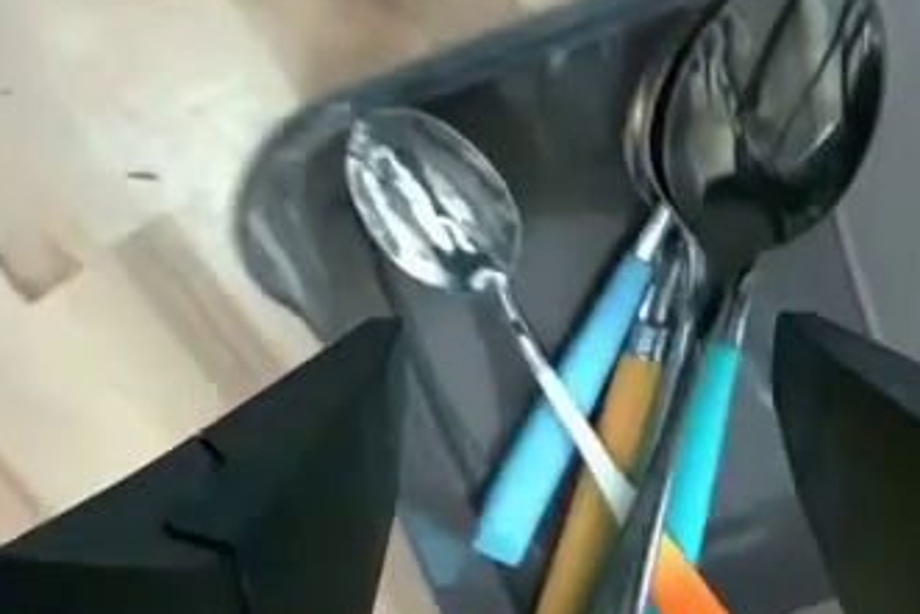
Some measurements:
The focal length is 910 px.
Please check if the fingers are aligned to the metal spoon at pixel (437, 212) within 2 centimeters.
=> No
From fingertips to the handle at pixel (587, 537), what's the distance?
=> Approximately 5.8 inches
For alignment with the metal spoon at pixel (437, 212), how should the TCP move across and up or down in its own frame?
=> Left: 1.2 inches; down: 0.8 inches
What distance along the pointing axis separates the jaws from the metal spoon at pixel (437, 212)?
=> Approximately 4.2 inches
